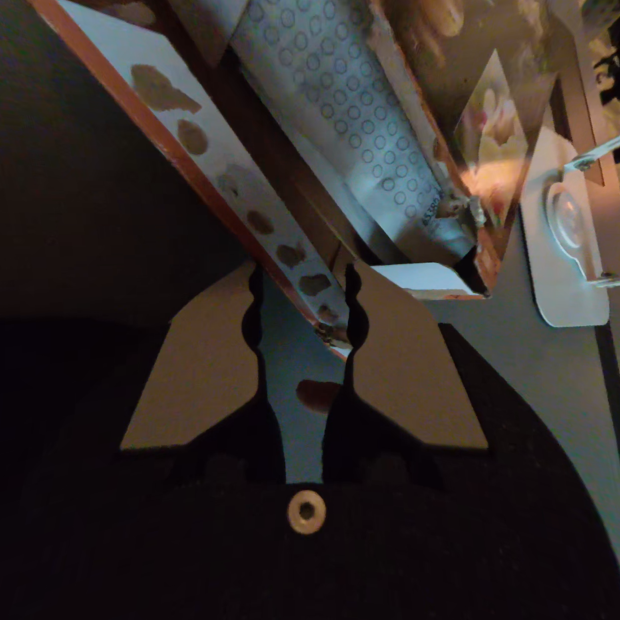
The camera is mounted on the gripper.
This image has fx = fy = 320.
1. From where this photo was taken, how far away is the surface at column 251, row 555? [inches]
1.9
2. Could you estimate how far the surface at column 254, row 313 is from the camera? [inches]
3.9
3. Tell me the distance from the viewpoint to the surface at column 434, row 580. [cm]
4.5
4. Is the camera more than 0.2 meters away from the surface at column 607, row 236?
yes
